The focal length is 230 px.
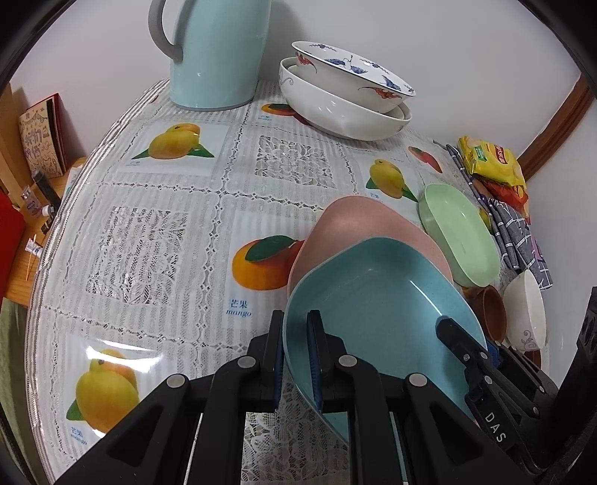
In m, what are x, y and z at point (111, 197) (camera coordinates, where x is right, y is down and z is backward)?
(-0.163, -0.055, -0.151)

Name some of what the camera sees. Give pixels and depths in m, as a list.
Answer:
- fruit-print tablecloth [156, 231]: 0.153 m

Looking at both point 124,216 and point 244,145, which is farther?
point 244,145

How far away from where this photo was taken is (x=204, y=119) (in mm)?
224

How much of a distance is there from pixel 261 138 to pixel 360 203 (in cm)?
13.5

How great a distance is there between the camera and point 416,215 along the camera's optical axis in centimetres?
24.3

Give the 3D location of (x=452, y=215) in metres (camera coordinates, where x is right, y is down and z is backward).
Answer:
(0.227, -0.064, -0.271)

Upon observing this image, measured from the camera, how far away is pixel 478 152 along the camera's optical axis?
33.0 centimetres

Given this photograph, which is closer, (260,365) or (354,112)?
(260,365)

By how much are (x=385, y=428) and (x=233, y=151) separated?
0.241 metres

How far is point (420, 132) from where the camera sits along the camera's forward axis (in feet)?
1.329

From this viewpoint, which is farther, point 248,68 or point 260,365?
point 248,68

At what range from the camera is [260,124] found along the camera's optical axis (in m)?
0.243

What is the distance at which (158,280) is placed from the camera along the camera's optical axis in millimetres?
139

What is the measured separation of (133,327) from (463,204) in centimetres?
41.1

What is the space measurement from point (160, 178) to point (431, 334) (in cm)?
26.4

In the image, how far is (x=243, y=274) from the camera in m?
0.160

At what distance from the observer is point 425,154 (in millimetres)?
347
